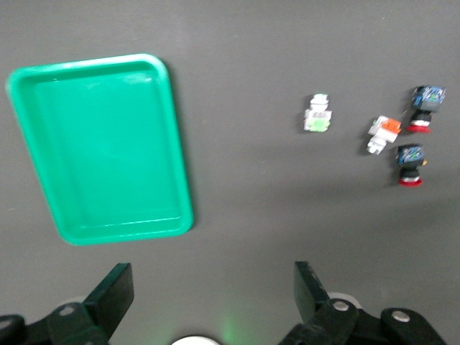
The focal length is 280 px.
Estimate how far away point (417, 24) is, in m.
0.46
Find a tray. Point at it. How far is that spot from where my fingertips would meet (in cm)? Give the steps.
Where the fingertips would meet: at (214, 280), depth: about 16.4 cm
Tray: at (96, 118), depth: about 49.9 cm
Ahead = object depth - fingertip depth = 49.9 - 16.4 = 33.5 cm
Right of the fingertips: about -23.4 cm
Down from the fingertips: about -16.4 cm
Total distance = sqrt(ahead^2 + right^2 + down^2) = sqrt(33.5^2 + (-23.4)^2 + (-16.4)^2) = 44.0 cm
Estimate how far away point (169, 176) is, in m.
0.53
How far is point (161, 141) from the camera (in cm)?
51.2
